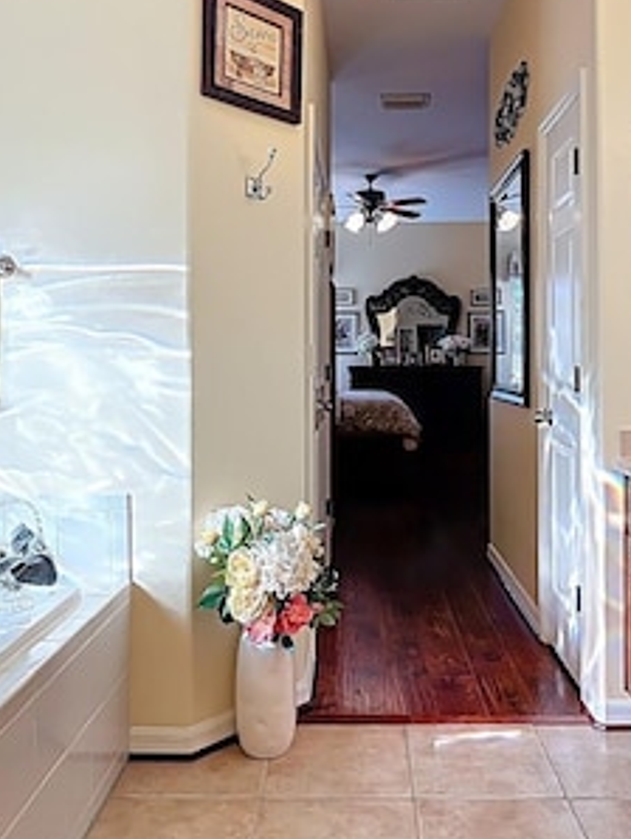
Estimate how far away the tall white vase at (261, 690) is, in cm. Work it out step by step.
Opposite edges: (265, 643), (265, 760)
Real span ≈ 33.5 cm
Apparent span = 760 − 643 = 117 px
Focal length ≈ 810 px
Depth = focal length × real span ÷ apparent span = 810 × 33.5 ÷ 117 = 231.9 cm
